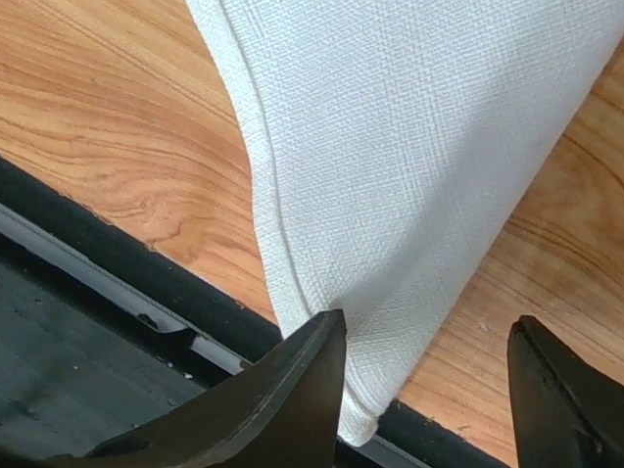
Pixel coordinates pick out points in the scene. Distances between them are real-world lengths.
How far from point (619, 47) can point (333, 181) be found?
2.69 inches

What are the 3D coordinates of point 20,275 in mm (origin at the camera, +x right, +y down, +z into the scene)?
(-95, 14, 228)

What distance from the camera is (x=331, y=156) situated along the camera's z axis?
0.484 feet

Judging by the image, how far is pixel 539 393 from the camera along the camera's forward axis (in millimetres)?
95

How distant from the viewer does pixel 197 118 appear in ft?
0.554

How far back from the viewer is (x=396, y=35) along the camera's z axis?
0.129 m

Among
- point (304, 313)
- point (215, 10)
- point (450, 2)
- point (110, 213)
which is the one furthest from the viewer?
point (110, 213)

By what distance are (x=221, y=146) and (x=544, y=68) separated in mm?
85

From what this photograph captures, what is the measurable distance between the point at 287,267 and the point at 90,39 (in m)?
0.075

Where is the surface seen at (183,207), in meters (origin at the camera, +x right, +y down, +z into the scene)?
(-0.034, -0.007, 0.184)

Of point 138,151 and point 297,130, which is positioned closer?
point 297,130

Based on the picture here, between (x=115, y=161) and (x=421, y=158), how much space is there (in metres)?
0.093

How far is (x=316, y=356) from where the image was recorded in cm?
11.4

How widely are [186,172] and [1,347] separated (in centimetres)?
12.2

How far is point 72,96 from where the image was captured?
0.183m

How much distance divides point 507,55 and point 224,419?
0.274ft

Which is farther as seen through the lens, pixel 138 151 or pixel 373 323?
pixel 138 151

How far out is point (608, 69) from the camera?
0.118m

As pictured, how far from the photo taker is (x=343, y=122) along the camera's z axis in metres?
0.143

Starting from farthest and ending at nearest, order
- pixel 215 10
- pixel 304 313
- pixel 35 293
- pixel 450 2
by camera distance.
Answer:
pixel 35 293, pixel 304 313, pixel 215 10, pixel 450 2

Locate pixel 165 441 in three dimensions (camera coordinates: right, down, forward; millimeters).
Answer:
(-17, 25, 78)

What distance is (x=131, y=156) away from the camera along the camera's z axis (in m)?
0.184

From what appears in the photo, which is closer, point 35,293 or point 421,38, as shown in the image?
point 421,38
